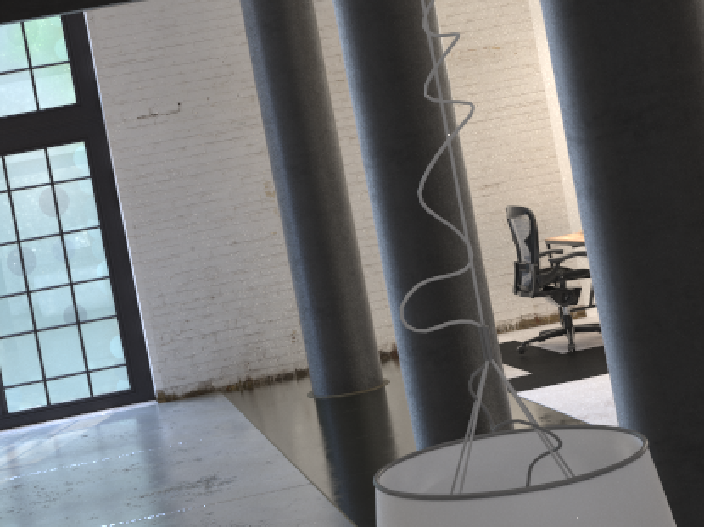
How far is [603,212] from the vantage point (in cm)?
491

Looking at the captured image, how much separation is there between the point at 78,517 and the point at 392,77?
117 inches

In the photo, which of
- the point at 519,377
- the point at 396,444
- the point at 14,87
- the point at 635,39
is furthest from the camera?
the point at 14,87

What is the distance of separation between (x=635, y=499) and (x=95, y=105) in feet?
35.3

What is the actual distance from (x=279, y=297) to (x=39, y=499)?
368 cm

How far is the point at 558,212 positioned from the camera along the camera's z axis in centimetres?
1271

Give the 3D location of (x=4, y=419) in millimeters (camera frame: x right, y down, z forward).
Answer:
(-2822, 1274, 12079)

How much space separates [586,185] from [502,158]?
7.68 meters

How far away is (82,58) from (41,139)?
748 mm

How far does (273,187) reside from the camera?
480 inches

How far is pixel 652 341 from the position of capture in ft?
16.0

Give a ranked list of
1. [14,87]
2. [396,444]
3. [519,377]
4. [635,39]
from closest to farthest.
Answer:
[635,39]
[396,444]
[519,377]
[14,87]

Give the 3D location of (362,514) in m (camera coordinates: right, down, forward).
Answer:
(0.04, 1.20, 7.33)

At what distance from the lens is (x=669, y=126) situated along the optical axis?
188 inches

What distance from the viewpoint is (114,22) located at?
39.0ft

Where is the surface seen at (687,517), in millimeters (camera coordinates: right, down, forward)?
(1041, 792, 4911)

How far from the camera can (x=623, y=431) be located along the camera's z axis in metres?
1.92

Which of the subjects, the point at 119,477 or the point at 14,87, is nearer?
the point at 119,477

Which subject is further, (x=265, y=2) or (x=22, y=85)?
(x=22, y=85)

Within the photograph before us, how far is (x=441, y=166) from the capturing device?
783 cm

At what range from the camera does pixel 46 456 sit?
1045 cm

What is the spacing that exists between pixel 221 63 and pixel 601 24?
757 centimetres

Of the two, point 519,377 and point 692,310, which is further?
point 519,377
